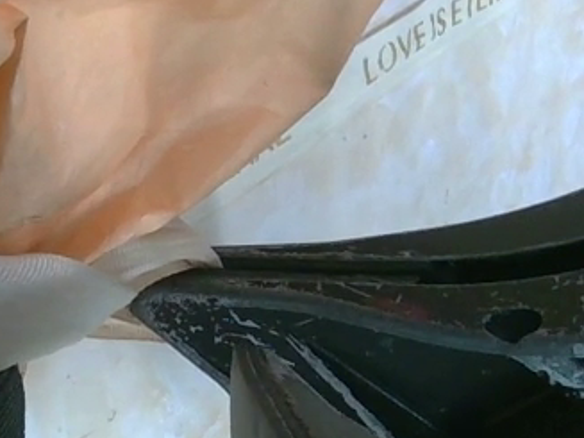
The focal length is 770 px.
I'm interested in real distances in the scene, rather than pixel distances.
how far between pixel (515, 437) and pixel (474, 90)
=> 22.1 cm
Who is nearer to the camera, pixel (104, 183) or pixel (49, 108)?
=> pixel (49, 108)
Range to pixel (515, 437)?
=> 16.0 cm
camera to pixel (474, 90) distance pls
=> 35.6 cm
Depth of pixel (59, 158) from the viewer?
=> 12.3 cm
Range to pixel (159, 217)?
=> 15.2 cm
